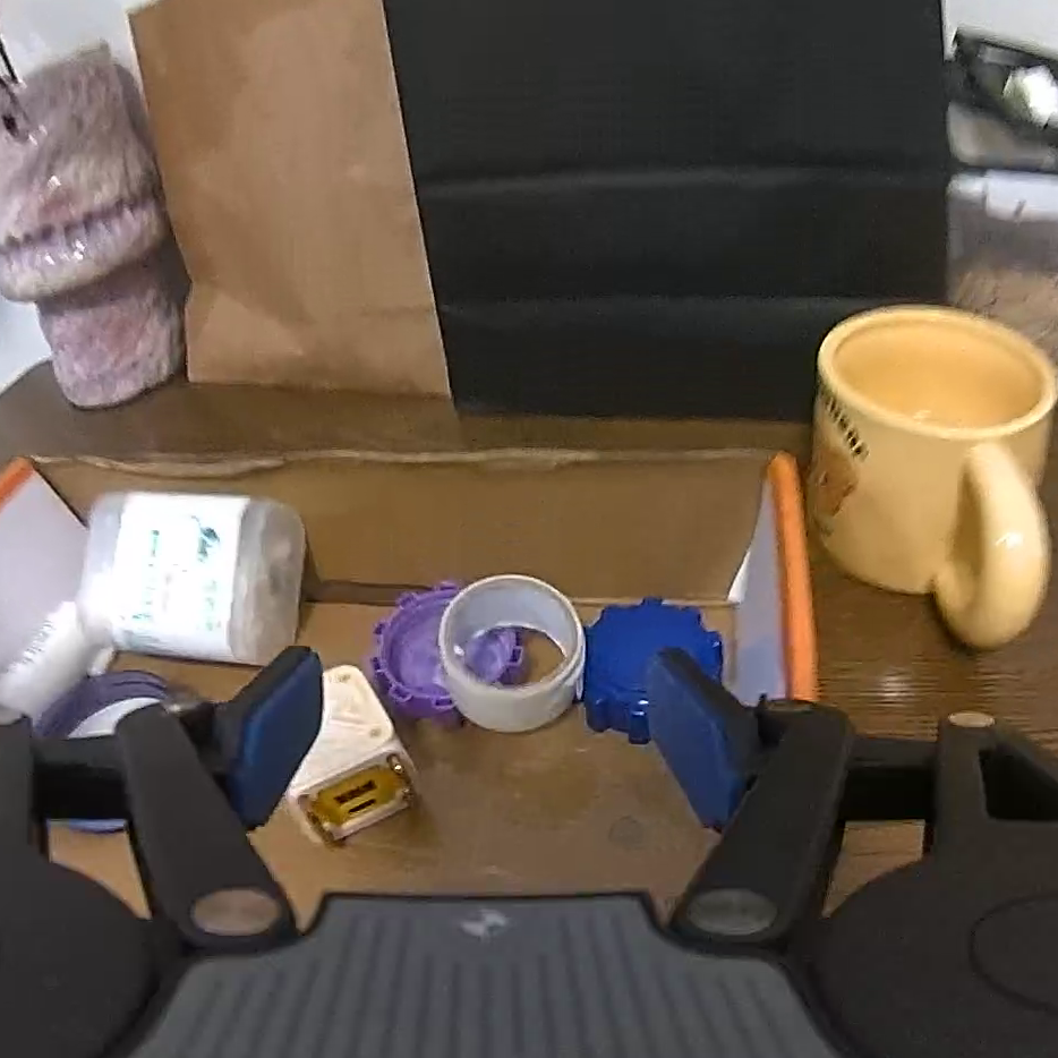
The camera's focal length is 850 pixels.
> Is the small white charger block at [357, 776] neither right of the centre nor in the exact middle of the photo?
Yes
> Which edge of the image, right or left, should be trimmed inward to remove the small white charger block at [357, 776] while keeping the white tape roll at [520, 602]?
Left
> If the purple cap at [407, 664] is tapped gently on its right side as the camera sees it, so it shifts a bit, are the blue cap at [628, 638] and the purple cap at [407, 664] further apart or closer together afterwards?
Further apart
